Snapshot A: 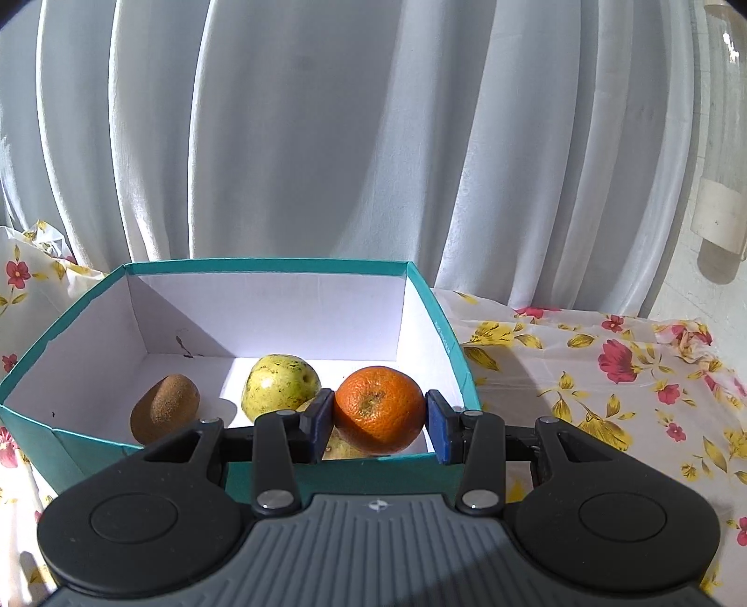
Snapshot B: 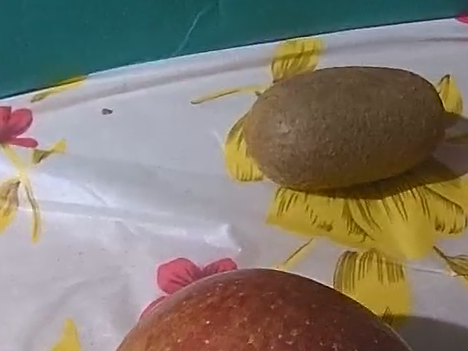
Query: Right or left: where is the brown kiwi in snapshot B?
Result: right
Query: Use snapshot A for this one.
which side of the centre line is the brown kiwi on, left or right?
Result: left
